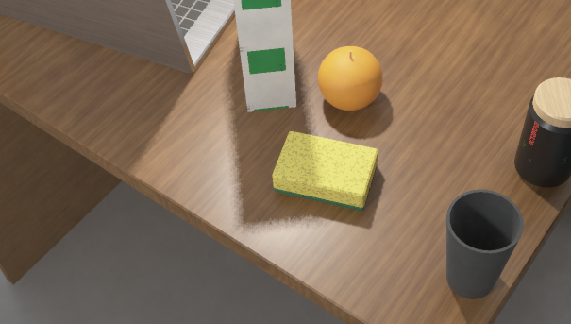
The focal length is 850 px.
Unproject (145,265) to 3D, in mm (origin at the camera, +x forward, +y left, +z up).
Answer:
(1899, 312, -232)

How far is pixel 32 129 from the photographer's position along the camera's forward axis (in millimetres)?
1696

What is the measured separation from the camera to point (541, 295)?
5.927ft

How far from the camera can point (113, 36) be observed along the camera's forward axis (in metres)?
1.09

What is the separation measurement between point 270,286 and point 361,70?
947 millimetres

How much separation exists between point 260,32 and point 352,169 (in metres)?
0.18

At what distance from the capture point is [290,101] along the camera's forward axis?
1.04 meters

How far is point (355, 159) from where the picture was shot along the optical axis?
0.96 metres

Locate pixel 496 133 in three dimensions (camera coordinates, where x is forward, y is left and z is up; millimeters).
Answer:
(1012, -254, 34)

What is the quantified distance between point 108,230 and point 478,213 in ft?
4.15

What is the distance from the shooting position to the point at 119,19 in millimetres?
1048

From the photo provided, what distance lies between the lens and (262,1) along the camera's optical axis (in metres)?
0.91

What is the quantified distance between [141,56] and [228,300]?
0.85 m

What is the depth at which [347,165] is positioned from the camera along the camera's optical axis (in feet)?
3.13

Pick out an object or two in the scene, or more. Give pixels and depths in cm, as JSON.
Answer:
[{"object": "jar", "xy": [553, 131], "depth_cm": 88.0}, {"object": "sponge", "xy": [326, 170], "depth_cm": 95.2}, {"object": "box", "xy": [262, 14], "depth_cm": 92.5}, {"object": "cup", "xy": [483, 231], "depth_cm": 87.1}]
